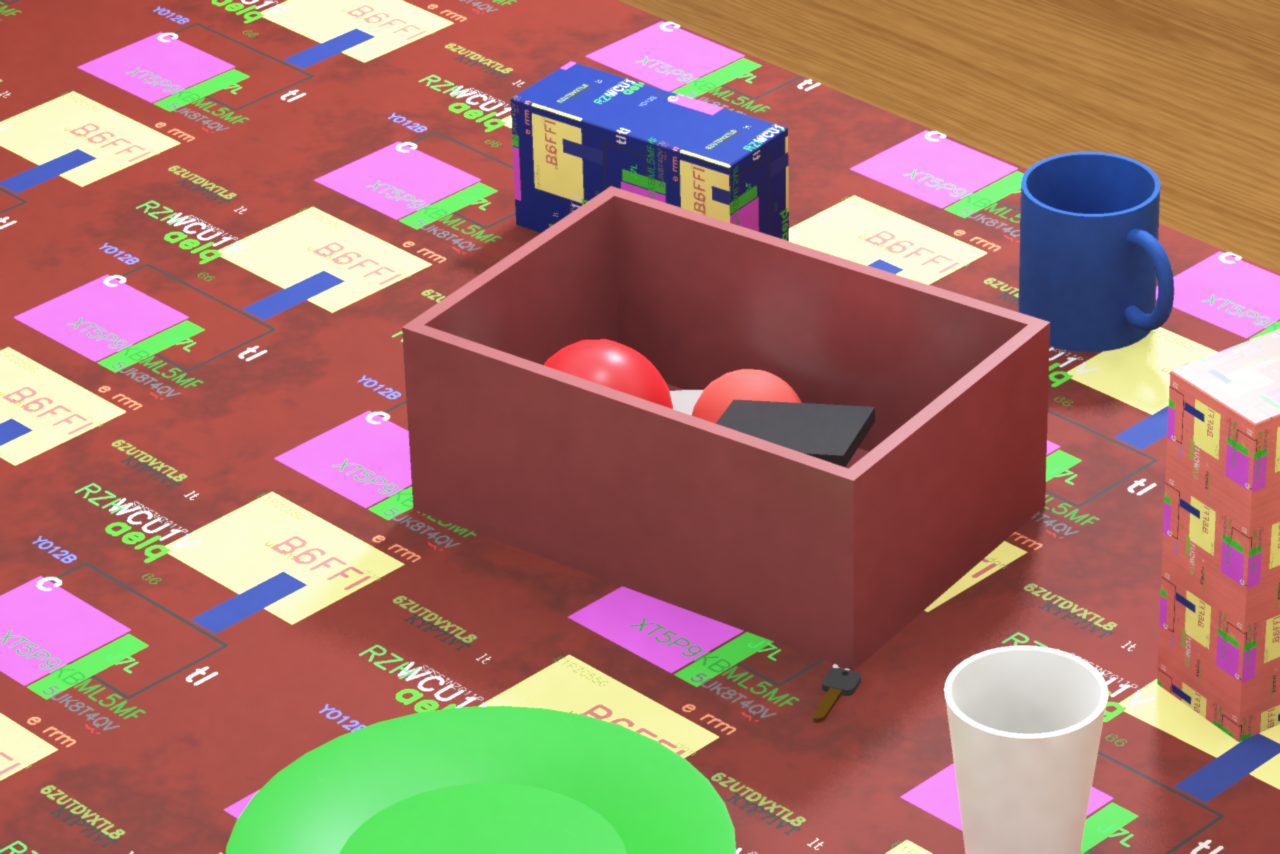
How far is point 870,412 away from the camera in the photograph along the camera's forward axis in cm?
244.9

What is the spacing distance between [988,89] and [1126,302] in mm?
2320

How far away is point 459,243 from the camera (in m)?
2.795

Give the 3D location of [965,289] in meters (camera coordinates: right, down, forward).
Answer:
(0.201, -0.085, 2.727)

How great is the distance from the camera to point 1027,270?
2656 mm

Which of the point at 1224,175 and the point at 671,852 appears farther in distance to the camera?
the point at 1224,175

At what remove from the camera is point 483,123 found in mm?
2938

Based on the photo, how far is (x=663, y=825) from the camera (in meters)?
2.237

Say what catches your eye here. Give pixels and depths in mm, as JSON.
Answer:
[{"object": "key", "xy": [834, 690], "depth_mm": 2349}, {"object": "mug", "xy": [1093, 251], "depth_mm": 2622}]

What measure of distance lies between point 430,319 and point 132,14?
0.711m

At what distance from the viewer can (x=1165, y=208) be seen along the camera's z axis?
469.1 cm

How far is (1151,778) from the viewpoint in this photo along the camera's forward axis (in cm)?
227.9

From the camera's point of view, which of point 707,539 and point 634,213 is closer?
point 707,539

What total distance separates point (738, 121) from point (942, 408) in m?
0.416

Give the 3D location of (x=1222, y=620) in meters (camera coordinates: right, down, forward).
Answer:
(0.301, 0.100, 2.281)

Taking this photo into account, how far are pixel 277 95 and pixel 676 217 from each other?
50.3cm

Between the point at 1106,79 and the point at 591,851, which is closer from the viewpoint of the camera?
the point at 591,851

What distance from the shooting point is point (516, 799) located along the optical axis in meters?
2.270
